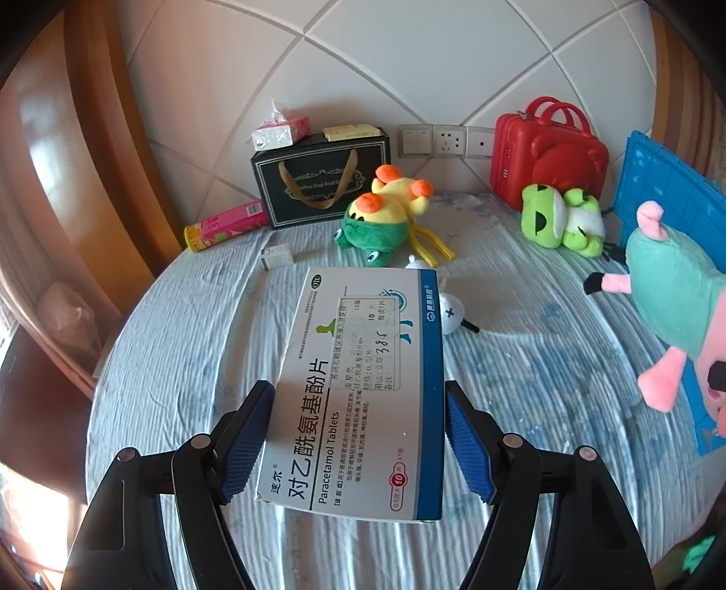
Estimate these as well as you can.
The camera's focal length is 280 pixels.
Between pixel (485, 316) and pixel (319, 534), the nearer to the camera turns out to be pixel (319, 534).
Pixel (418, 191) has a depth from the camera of 43.3 cm.
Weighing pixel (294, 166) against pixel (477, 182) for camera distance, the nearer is pixel (294, 166).
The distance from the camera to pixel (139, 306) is 48.0 cm.
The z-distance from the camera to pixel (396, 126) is 54.2 cm.
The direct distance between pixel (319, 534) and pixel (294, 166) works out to 58.3 cm.
